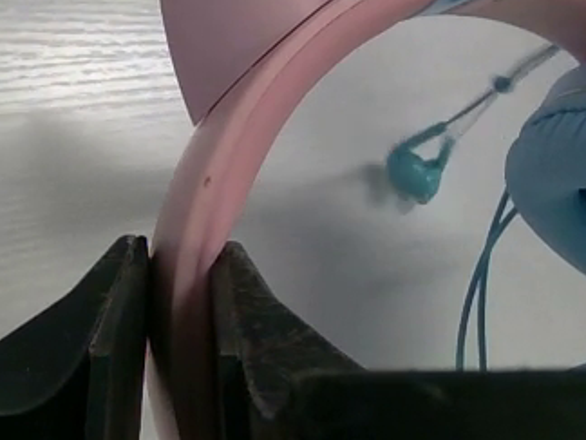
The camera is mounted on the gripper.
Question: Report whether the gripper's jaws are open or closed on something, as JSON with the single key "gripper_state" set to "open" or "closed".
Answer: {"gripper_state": "closed"}

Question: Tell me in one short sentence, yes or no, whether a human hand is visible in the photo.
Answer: No, there is no human hand in view.

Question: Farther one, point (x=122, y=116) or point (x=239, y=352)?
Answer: point (x=122, y=116)

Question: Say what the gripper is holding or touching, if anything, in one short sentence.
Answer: The gripper is holding a curved pink band.

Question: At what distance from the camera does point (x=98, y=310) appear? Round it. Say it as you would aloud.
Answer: ten centimetres

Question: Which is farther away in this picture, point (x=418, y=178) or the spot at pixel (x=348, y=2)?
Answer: point (x=418, y=178)

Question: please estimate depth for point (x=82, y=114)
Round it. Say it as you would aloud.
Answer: twenty-three centimetres

